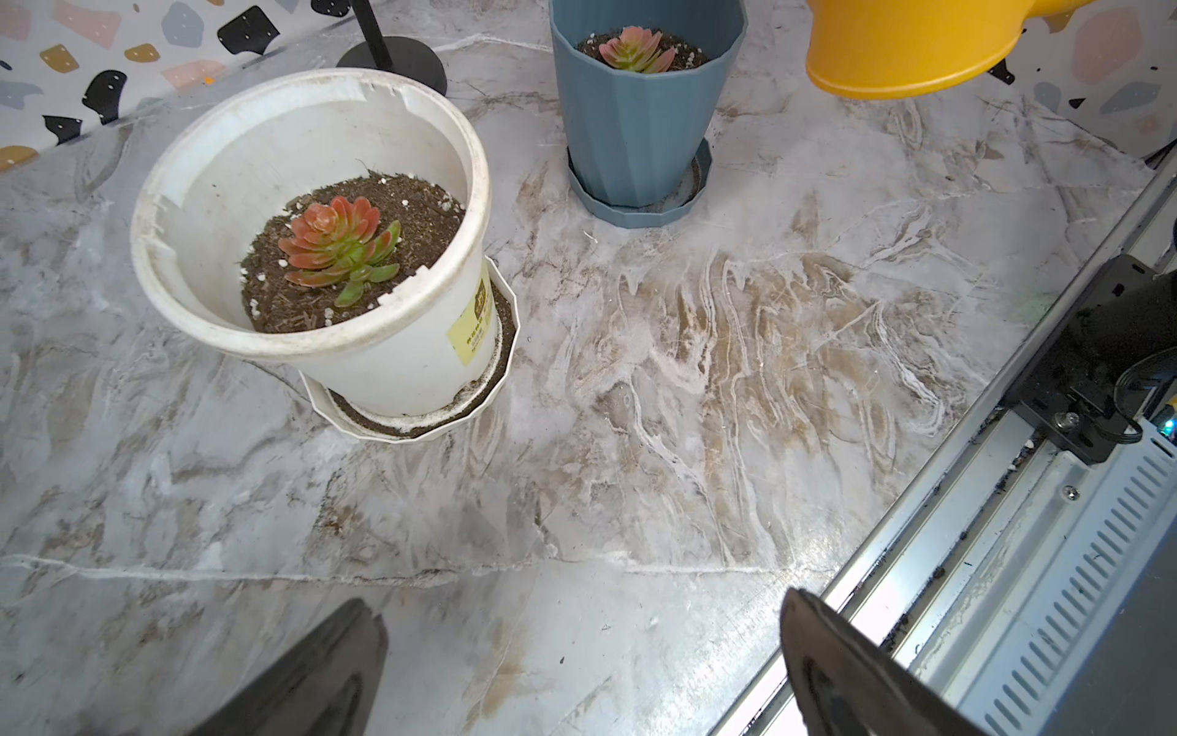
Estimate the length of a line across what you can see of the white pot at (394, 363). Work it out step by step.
Actual size ≈ 16.2 cm
Edges: (277, 363), (396, 76)
Apparent size = √((396 - 277)² + (363 - 76)²) = 311 px
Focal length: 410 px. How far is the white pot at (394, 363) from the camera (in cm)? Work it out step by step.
Distance = focal length × actual size / apparent size = 410 × 16.2 / 311 = 21.4 cm
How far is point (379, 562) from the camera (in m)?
0.27
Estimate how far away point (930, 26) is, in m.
0.18
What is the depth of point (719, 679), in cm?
25.5
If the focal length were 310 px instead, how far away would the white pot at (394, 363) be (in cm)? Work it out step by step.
Distance = focal length × actual size / apparent size = 310 × 16.2 / 311 = 16.1 cm
